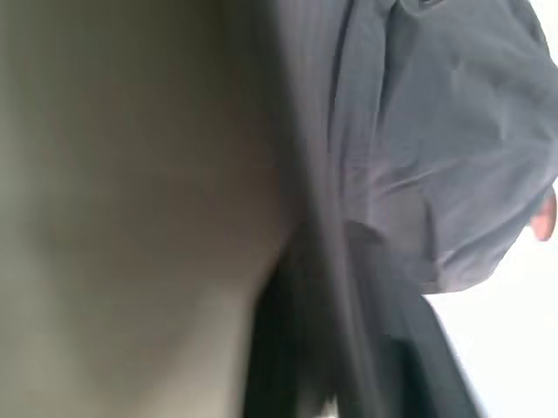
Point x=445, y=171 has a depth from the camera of 6.7 inches.
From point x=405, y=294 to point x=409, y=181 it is 4.3 inches.
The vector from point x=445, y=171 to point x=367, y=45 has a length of 3.0 inches.
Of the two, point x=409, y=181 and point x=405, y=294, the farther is point x=409, y=181.
